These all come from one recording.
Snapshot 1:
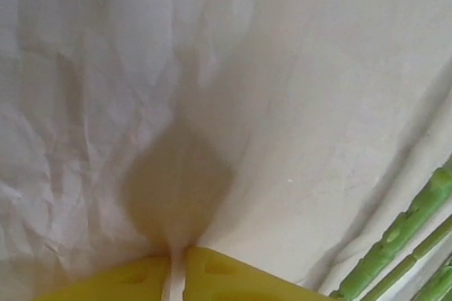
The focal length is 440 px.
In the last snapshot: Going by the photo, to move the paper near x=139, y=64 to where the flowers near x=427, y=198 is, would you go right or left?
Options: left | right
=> right
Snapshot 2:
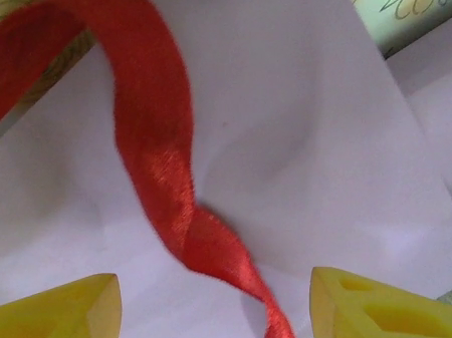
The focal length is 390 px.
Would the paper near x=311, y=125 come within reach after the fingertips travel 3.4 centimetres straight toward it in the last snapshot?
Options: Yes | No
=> No
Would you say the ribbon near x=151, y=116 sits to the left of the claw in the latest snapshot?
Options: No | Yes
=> Yes
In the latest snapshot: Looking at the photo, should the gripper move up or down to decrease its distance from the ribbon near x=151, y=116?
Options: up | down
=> up
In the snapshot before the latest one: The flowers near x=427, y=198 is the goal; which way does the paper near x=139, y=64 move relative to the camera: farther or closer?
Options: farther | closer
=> farther
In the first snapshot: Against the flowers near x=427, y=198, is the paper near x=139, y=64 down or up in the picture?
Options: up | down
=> up
